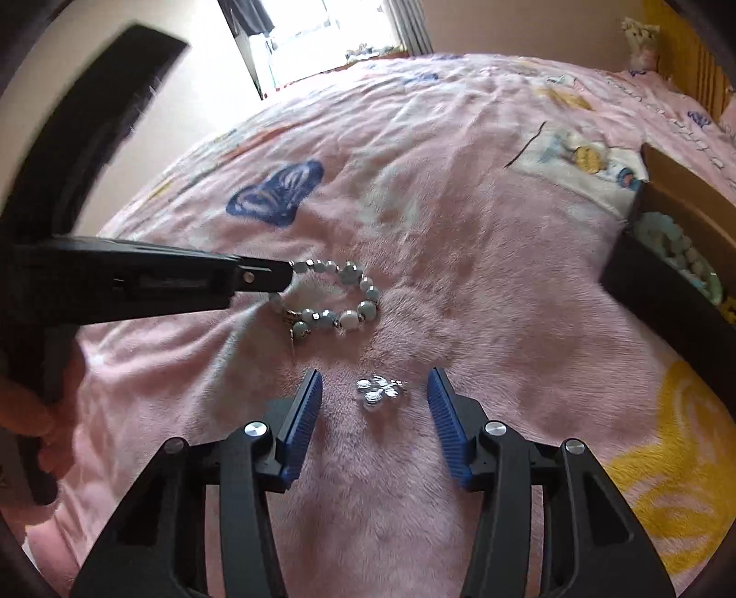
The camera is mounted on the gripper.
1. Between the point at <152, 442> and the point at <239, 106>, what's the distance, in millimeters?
2257 millimeters
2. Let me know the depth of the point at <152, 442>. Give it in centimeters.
11.7 centimeters
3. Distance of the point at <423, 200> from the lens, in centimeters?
18.6 centimeters
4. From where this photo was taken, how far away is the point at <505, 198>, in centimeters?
16.2 centimeters
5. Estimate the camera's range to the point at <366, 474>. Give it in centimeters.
9.7 centimeters
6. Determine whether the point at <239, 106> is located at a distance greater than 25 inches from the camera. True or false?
true
